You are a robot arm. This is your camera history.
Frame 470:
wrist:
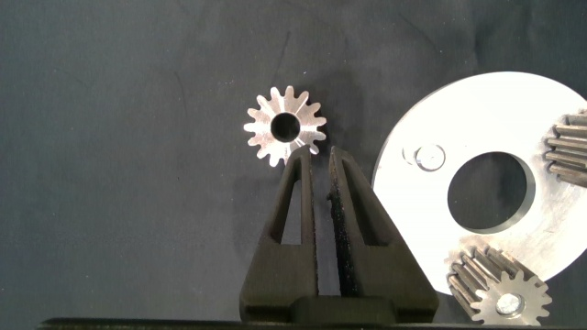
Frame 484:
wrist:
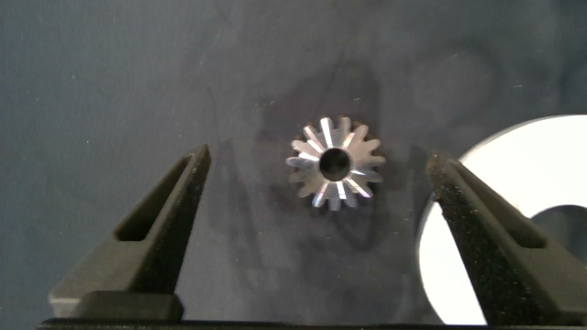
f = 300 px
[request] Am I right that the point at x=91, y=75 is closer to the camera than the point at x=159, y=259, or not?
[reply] no
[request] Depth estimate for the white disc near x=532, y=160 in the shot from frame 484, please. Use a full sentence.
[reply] The white disc near x=532, y=160 in the shot from frame 484 sits 14.3 centimetres from the camera.
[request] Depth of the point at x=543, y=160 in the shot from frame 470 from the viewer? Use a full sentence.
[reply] The camera depth at the point at x=543, y=160 in the shot from frame 470 is 16.6 centimetres.
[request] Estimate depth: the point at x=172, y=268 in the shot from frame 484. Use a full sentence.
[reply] The camera sees the point at x=172, y=268 in the shot from frame 484 at a depth of 8.8 centimetres.
